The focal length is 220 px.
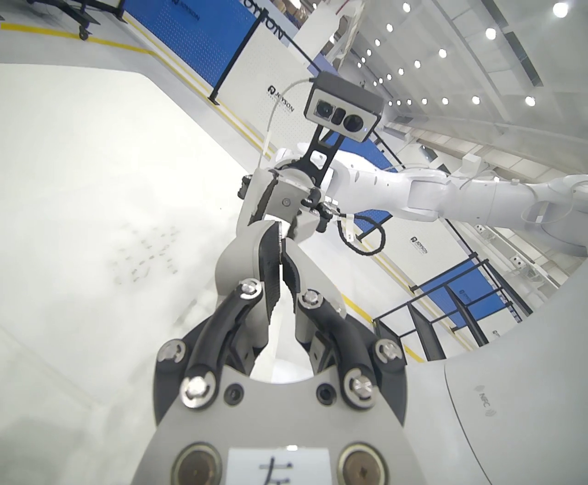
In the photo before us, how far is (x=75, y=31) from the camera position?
165.8 cm

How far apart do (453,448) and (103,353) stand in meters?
0.42

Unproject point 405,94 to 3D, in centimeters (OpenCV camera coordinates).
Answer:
(339.9, -418.5, 597.3)

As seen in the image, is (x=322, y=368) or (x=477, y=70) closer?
(x=322, y=368)

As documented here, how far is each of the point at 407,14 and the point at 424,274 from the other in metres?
5.63

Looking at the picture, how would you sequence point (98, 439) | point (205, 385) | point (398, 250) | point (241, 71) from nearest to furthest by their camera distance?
point (205, 385) → point (98, 439) → point (241, 71) → point (398, 250)

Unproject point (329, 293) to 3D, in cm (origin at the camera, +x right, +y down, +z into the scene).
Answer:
(1.9, 2.2, 9.5)

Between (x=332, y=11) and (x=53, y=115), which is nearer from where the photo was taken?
(x=53, y=115)

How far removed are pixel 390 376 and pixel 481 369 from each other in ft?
1.23

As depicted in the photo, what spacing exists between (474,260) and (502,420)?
14.025ft

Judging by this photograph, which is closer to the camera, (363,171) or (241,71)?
(363,171)

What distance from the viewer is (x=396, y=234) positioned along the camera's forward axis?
11.596ft

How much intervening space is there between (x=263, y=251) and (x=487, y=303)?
4.59 meters

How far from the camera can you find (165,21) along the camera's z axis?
7.737ft

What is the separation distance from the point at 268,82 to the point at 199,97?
2.973ft

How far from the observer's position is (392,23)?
481.9 centimetres

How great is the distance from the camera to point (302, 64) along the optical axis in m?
2.43

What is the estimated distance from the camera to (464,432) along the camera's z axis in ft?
0.84

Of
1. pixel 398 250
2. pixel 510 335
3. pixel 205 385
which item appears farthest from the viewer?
pixel 398 250

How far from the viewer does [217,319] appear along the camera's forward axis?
0.08 metres

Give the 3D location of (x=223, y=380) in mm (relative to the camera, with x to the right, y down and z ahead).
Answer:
(-19, 41, 64)

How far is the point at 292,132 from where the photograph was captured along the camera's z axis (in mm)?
2811

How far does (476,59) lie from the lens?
399.9 cm
